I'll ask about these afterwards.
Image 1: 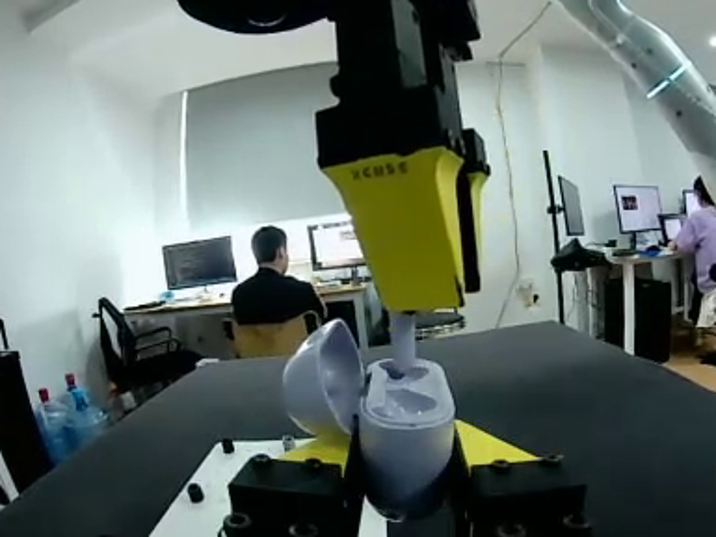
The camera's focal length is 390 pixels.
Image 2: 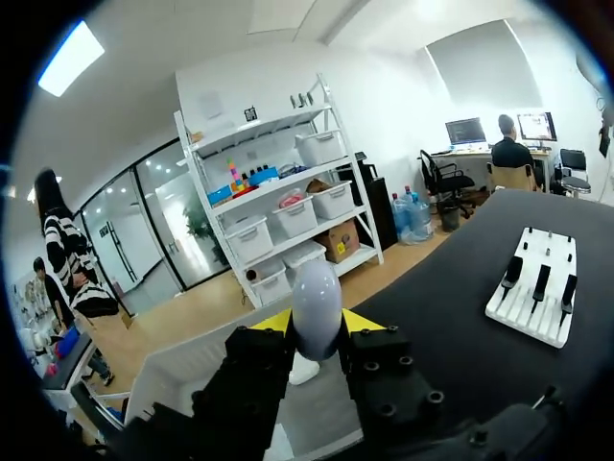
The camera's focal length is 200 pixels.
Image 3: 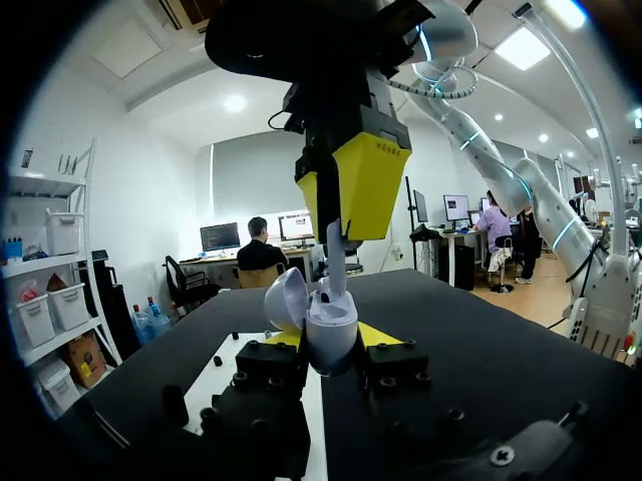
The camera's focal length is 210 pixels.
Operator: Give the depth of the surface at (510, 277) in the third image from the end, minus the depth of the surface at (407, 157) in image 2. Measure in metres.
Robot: 0.63 m
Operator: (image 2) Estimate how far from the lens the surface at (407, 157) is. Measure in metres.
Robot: roughly 2.23 m
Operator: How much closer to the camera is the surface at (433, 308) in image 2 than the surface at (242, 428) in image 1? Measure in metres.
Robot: 0.12 m
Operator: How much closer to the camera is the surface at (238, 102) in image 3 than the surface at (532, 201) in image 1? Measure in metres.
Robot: 0.94 m
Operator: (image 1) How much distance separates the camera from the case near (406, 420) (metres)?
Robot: roughly 0.09 m
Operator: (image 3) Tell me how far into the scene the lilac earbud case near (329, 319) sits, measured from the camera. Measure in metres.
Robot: roughly 0.09 m
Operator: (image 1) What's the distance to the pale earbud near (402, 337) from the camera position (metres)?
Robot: roughly 0.11 m
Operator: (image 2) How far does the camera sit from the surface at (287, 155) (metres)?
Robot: roughly 1.77 m
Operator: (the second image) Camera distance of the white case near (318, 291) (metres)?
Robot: roughly 0.08 m
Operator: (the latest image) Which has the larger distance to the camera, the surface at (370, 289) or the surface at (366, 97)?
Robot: the surface at (370, 289)
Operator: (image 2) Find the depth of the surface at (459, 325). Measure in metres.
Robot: roughly 0.21 m
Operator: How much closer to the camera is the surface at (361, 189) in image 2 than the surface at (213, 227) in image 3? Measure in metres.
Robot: 1.04 m
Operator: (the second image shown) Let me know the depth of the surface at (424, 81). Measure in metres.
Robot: roughly 2.14 m
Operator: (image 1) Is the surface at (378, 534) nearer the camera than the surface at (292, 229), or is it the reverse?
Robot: the surface at (378, 534)
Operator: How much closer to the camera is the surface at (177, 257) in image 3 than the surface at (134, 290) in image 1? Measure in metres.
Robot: 0.42 m
